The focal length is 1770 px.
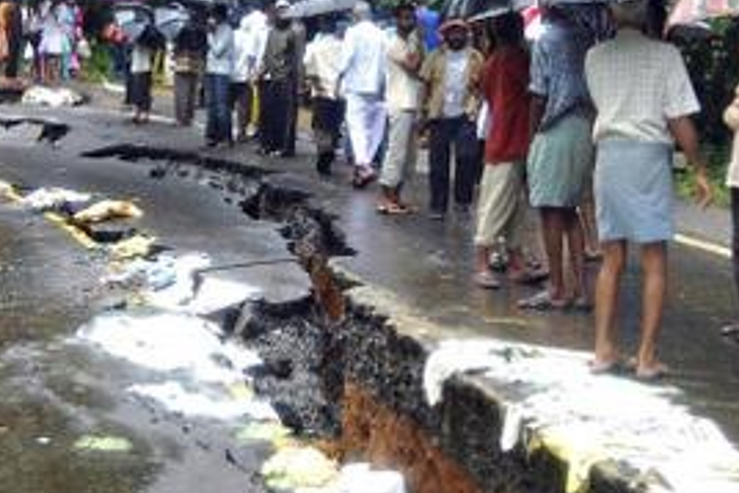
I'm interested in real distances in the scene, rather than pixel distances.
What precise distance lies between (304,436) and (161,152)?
11.6 meters

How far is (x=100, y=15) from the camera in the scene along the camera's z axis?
34775mm

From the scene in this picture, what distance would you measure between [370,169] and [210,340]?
6.61 m

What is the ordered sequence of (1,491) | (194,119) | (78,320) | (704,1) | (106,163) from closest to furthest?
(1,491)
(704,1)
(78,320)
(106,163)
(194,119)

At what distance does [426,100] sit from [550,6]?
5.31m

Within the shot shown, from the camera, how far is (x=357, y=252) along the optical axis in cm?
1220

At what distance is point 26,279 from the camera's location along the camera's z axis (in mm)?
12061

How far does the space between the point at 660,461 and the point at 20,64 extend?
2752cm

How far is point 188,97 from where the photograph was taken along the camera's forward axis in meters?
23.2

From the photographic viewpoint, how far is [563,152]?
9612 mm

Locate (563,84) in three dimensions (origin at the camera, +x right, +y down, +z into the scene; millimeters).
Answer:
(1047, -878, 9578)

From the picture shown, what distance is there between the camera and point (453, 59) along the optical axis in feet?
47.3

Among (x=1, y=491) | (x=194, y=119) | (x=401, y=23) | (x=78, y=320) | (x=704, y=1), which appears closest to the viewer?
(x=1, y=491)

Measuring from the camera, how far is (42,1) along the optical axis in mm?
31996

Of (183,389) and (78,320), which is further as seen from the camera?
(78,320)

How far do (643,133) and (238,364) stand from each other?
270 centimetres

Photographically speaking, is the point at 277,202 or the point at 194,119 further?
the point at 194,119

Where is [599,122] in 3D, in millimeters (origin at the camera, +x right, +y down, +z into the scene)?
(1090, -589, 8425)

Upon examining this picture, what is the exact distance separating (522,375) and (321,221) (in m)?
6.43

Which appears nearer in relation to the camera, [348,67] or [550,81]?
[550,81]

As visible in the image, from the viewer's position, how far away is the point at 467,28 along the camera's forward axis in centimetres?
1428

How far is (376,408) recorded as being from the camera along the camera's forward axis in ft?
29.7

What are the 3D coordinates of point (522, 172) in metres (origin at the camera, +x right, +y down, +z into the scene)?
(0.94, -0.46, 10.95)
